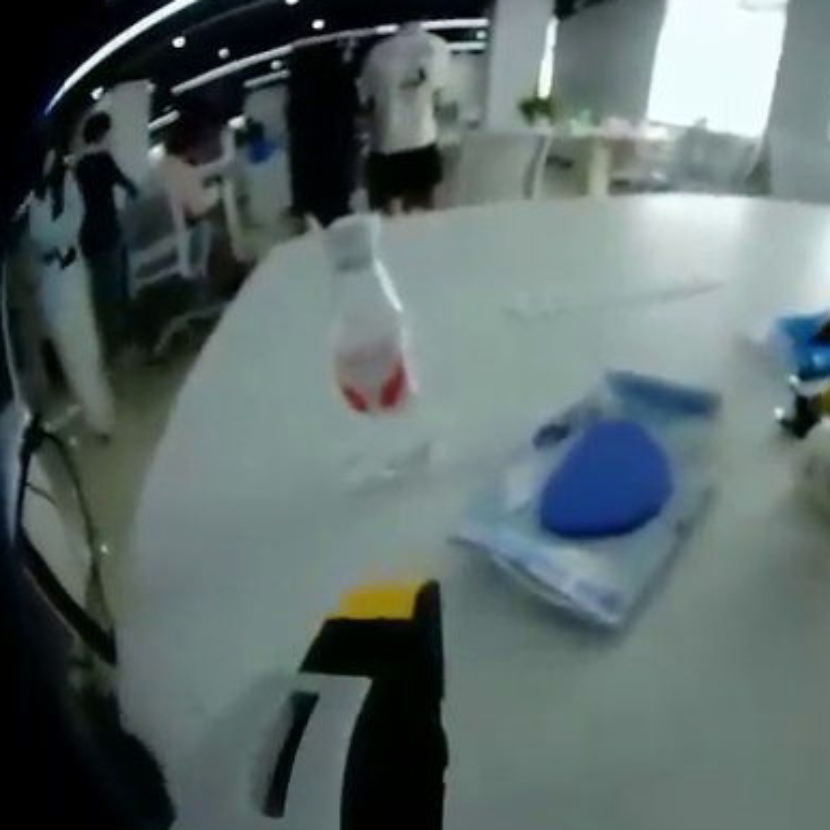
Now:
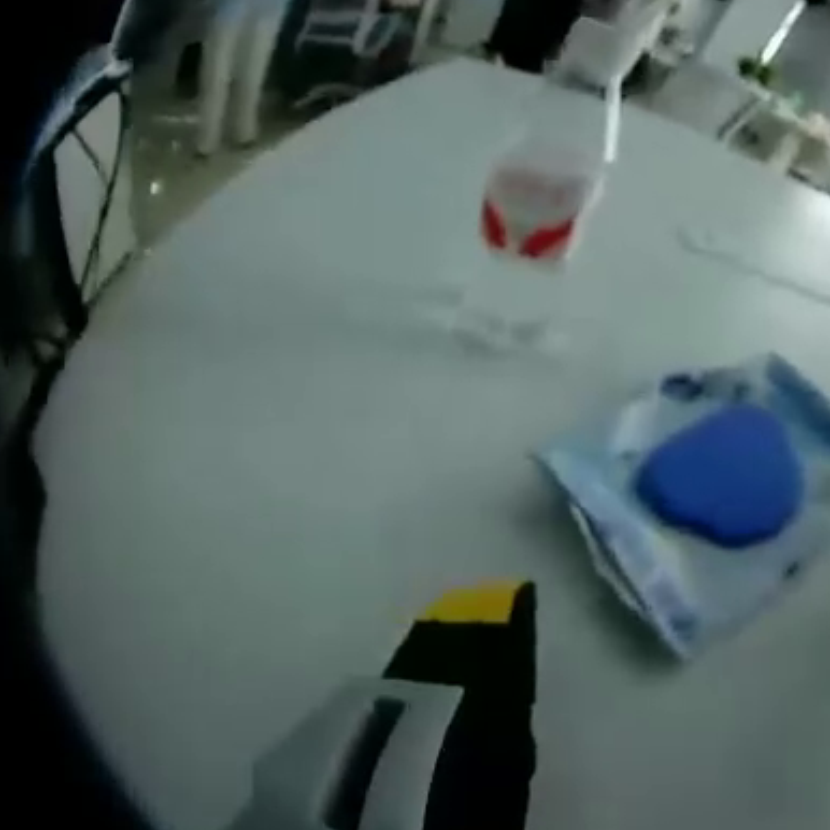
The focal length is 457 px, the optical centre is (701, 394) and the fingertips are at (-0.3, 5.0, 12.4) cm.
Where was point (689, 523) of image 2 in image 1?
[585, 531]
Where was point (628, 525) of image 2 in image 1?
[539, 552]
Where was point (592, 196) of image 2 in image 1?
[403, 340]
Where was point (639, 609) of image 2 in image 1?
[568, 603]
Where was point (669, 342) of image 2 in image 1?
[530, 403]
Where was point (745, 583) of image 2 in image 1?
[647, 552]
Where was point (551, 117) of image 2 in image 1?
[350, 296]
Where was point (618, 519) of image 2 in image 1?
[529, 550]
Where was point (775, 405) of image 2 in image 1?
[628, 410]
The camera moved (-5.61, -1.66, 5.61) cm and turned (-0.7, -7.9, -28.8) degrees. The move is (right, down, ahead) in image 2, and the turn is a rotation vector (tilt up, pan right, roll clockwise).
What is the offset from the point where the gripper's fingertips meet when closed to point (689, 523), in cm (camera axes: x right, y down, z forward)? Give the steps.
In image 1: (585, 531)
Lens distortion: too large to triangulate
Estimated depth ≈ 20.5 cm
Right of the camera = (x − centre x) × depth ÷ focal length = (689 − 701) × 20.5 ÷ 457 = -0.5 cm
Down from the camera = (y − centre y) × depth ÷ focal length = (523 − 394) × 20.5 ÷ 457 = 5.8 cm
Offset = (right, down, depth) − fingertips = (-0.5, 5.8, 20.5) − (-0.3, 5.0, 12.4) = (-0.2, 0.8, 8.1) cm
Between the fingers? no
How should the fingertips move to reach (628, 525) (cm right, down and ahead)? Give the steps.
In image 1: (539, 552)
Lens distortion: too large to triangulate
Estimated depth ≈ 18.0 cm
Right of the camera ≈ -3.0 cm
Down from the camera ≈ 5.4 cm
Offset = (right, down, depth) − fingertips = (-3.0, 5.4, 18.0) − (-0.3, 5.0, 12.4) = (-2.7, 0.4, 5.6) cm
Between the fingers? no
